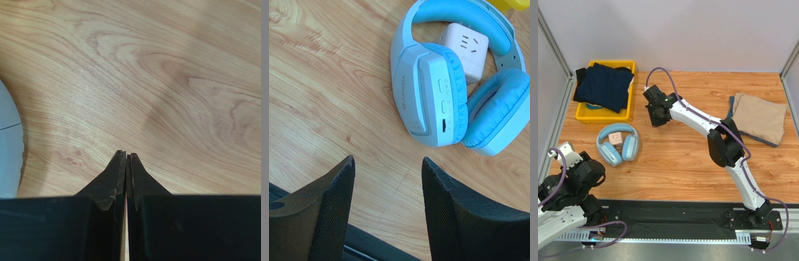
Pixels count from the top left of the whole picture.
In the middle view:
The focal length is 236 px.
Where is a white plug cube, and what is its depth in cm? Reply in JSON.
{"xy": [464, 46], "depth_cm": 27.8}
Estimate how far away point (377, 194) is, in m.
0.297
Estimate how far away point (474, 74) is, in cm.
28.0
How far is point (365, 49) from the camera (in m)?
0.304
